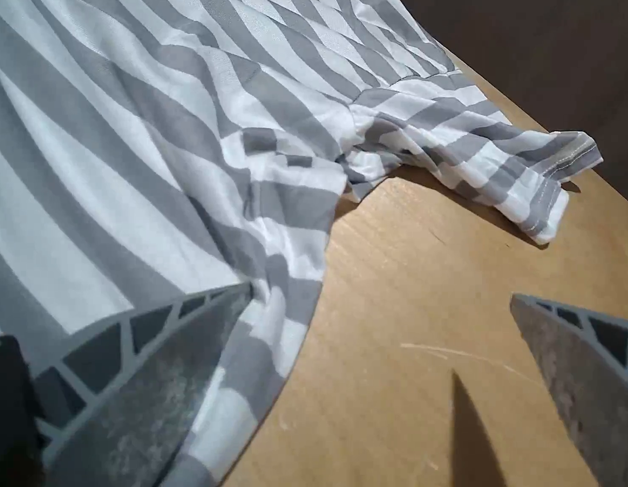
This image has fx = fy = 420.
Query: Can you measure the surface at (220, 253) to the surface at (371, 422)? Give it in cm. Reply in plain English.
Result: The Euclidean distance from the surface at (220, 253) to the surface at (371, 422) measures 6.7 centimetres.
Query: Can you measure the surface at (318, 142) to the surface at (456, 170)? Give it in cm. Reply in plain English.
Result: The Euclidean distance from the surface at (318, 142) to the surface at (456, 170) measures 8.0 centimetres.
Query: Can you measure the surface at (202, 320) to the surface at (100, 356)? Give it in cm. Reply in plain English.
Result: The Euclidean distance from the surface at (202, 320) to the surface at (100, 356) measures 2.2 centimetres.
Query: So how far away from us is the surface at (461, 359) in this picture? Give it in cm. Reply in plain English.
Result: Relative to the camera, the surface at (461, 359) sits at a depth of 15.2 centimetres.
